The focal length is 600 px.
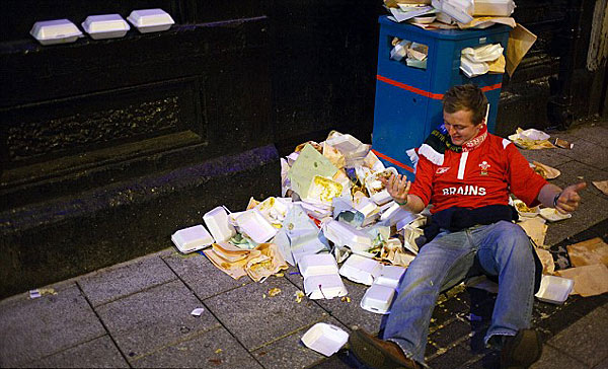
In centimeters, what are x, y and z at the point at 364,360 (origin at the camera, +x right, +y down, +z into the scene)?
(30, 86, 296)

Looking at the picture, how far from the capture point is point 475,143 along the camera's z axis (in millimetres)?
3543

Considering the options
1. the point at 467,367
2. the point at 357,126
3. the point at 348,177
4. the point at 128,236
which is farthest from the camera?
the point at 357,126

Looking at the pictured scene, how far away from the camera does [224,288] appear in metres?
3.69

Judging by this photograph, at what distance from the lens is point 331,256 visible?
12.8 feet

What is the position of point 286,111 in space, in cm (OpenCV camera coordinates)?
(-15, -62, 507)

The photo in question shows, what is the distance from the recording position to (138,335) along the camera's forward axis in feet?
10.7

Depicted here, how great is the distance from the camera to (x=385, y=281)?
367cm

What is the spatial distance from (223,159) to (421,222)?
143cm

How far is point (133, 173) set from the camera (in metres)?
3.81

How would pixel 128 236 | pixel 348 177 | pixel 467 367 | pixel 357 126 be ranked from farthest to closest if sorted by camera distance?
pixel 357 126 > pixel 348 177 > pixel 128 236 > pixel 467 367

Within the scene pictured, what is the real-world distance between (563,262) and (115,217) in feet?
9.60

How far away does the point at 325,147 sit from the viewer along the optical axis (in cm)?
481

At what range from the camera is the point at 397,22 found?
437 cm

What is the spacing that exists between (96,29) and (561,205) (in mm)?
2725

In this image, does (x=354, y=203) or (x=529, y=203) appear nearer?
(x=529, y=203)

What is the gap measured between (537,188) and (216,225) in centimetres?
205

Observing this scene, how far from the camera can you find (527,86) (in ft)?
19.9

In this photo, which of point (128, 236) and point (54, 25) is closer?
point (54, 25)

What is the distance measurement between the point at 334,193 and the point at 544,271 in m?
1.52

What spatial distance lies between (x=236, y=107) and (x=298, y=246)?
1.03 meters

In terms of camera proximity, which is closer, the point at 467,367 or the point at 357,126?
the point at 467,367

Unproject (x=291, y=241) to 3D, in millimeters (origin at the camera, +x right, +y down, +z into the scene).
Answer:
(-82, 372, 3916)
